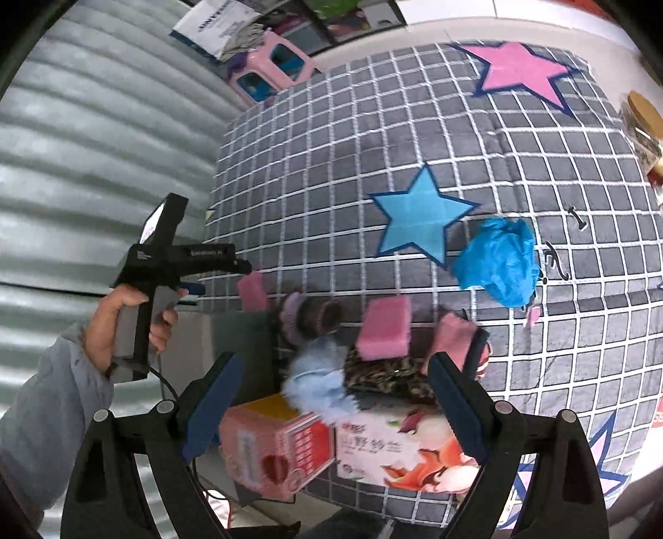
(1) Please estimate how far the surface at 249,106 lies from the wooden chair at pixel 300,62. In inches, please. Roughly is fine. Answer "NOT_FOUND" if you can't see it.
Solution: NOT_FOUND
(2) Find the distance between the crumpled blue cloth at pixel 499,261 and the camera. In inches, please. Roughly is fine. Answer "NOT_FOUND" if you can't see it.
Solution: 7
